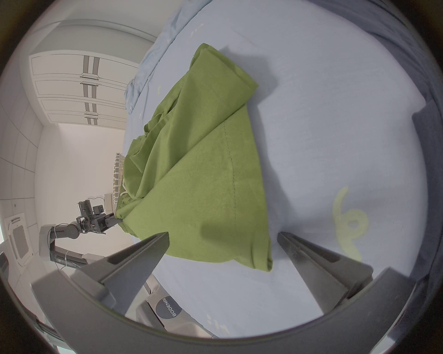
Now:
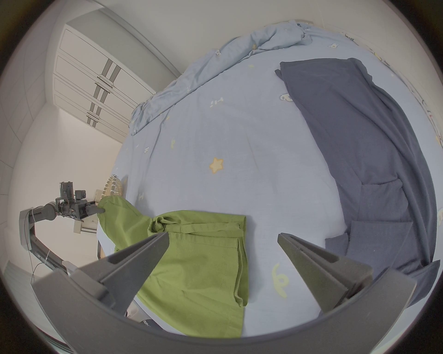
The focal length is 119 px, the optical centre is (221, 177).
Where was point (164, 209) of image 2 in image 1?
hidden
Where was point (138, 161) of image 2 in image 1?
[136, 129]
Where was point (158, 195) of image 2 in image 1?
hidden
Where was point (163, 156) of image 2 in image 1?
[152, 107]
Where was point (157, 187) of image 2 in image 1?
hidden
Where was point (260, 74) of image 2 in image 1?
out of view
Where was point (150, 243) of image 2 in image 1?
on the gripper
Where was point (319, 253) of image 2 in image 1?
on the gripper
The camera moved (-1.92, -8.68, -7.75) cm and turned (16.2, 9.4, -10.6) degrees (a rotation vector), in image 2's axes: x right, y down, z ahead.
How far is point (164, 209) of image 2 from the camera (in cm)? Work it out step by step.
In image 1: hidden, so can't triangulate
Depth ~ 28.8 cm
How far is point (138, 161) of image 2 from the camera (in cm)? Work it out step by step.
In image 1: (136, 129)
Lens distortion: too large to triangulate
Depth ~ 51.8 cm
